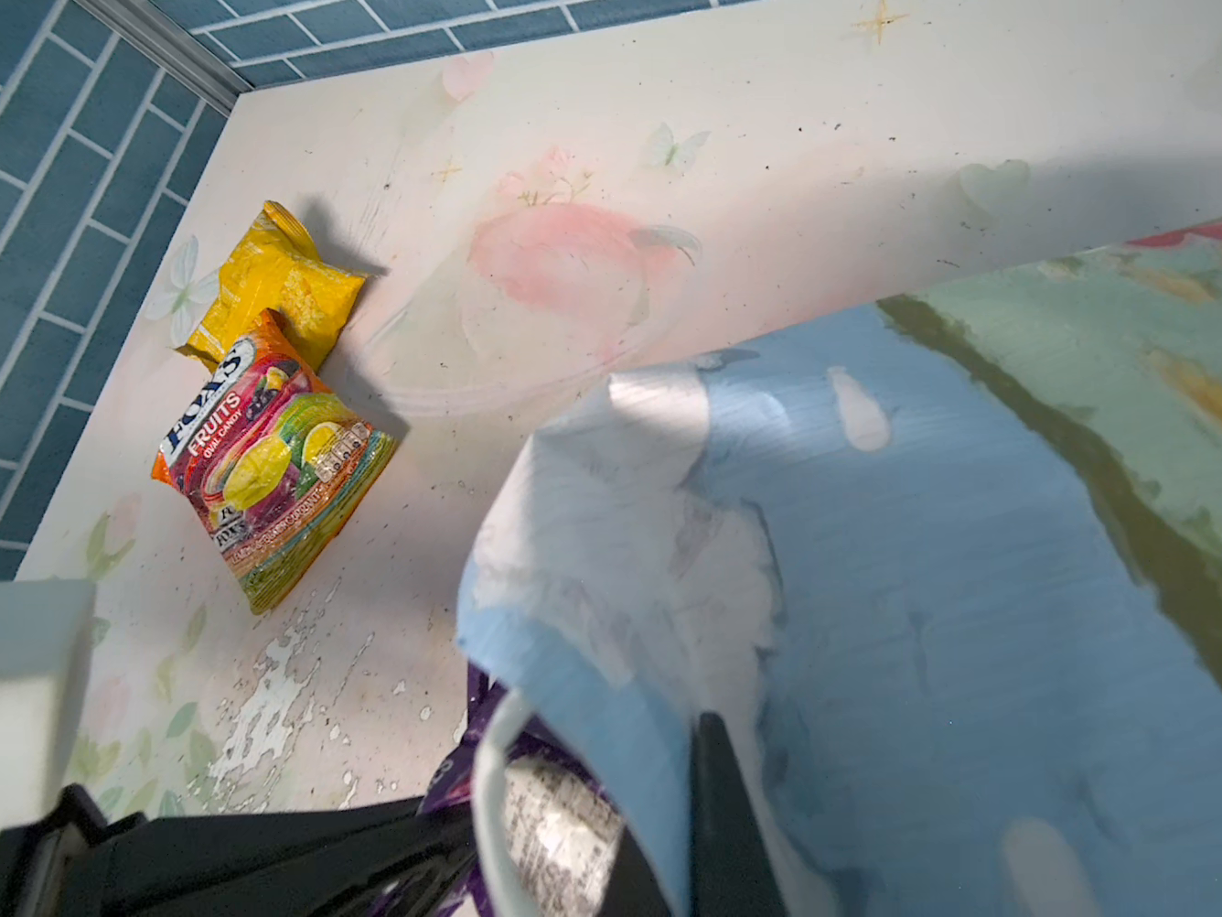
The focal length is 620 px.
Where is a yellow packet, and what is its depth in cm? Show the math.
Position in the image: (273, 274)
Endpoints: (219, 271), (335, 340)
Apparent span = √((335 - 219)² + (340 - 271)²) = 135 px
True span ≈ 10.1 cm
Distance from the camera = focal length × true span / apparent span = 620 × 10.1 / 135 = 46.4 cm
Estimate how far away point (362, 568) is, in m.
0.39
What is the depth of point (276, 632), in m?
0.40
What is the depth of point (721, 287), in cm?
36.5
